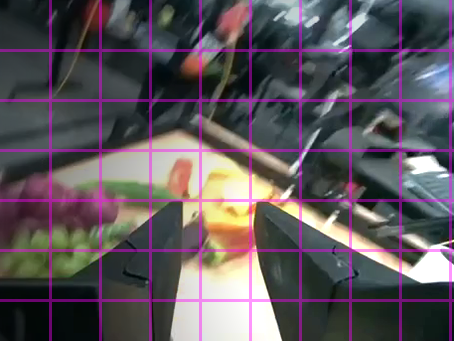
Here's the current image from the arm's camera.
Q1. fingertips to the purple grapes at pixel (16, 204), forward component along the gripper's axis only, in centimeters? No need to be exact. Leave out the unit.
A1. 21

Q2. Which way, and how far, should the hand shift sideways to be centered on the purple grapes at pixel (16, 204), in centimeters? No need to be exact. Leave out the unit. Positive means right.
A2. -20

